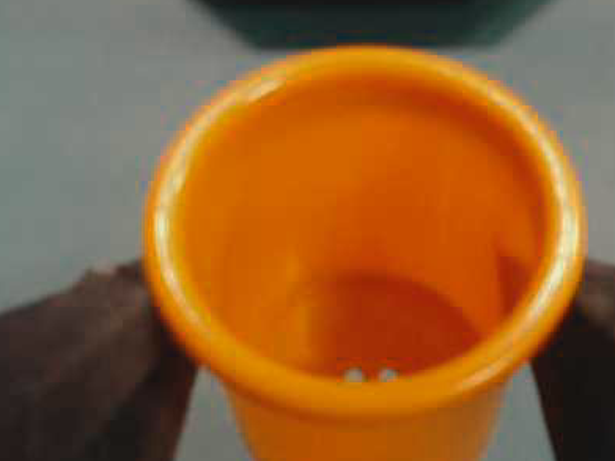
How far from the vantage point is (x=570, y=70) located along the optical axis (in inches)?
11.32

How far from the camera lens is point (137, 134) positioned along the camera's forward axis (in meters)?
0.28

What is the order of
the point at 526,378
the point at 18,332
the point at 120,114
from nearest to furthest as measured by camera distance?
the point at 18,332
the point at 526,378
the point at 120,114

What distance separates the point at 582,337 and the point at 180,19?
0.22 metres

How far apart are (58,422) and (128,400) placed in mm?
17

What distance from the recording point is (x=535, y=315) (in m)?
0.11

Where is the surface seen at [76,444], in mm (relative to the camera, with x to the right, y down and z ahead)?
(-27, 25, 118)

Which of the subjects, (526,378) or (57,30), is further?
(57,30)

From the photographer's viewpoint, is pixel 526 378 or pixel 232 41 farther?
pixel 232 41

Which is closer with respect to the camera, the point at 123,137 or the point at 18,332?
the point at 18,332

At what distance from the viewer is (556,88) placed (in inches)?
11.15

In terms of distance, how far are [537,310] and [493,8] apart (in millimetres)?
209

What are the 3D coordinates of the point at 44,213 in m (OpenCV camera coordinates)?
(-0.069, -0.005, 0.265)

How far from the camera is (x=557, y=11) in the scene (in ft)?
0.99

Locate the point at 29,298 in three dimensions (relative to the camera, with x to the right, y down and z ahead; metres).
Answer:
(-0.068, 0.017, 0.249)

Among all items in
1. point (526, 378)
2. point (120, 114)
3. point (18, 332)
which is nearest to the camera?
point (18, 332)

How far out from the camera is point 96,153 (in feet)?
0.91

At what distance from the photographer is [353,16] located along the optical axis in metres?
0.31

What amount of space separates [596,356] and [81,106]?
0.21 metres

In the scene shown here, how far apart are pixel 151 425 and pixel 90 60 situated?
0.614 ft

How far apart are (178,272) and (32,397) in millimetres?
24

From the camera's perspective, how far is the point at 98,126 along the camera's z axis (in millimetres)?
284

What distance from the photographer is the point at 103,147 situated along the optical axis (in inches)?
10.98
